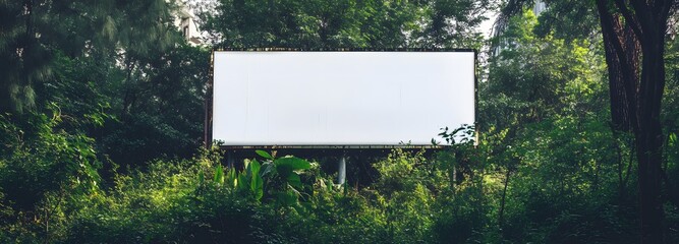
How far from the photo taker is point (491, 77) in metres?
36.8

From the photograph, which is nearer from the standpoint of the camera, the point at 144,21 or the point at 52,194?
the point at 52,194

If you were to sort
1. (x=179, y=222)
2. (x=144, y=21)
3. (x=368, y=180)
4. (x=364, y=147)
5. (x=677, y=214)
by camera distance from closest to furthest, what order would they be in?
1. (x=677, y=214)
2. (x=179, y=222)
3. (x=144, y=21)
4. (x=364, y=147)
5. (x=368, y=180)

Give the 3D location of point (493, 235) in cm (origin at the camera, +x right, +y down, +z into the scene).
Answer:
(187, 138, 1173)

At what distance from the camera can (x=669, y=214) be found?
11555 millimetres

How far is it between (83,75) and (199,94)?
55.3 feet

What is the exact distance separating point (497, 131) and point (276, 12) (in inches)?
371

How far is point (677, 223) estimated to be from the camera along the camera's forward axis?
11594 mm

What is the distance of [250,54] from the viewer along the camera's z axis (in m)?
29.3

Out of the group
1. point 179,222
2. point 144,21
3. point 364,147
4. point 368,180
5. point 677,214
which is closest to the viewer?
point 677,214

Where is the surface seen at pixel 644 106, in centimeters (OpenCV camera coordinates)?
(308, -16, 971)

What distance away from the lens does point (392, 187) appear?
1902 cm

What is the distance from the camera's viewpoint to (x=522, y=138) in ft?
46.2

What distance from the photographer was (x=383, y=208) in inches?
621

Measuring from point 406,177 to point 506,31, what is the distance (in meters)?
24.4

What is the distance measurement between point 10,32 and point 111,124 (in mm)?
20770

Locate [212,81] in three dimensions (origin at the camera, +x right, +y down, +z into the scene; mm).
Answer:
(-3797, -1200, 28766)

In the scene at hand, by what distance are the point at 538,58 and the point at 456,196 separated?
22.8 m

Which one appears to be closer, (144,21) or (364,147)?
(144,21)

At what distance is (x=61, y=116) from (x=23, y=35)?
3.76m

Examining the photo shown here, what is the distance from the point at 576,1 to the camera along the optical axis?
1939 centimetres

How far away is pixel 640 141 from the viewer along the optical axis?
9922 mm

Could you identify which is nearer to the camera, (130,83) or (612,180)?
(612,180)
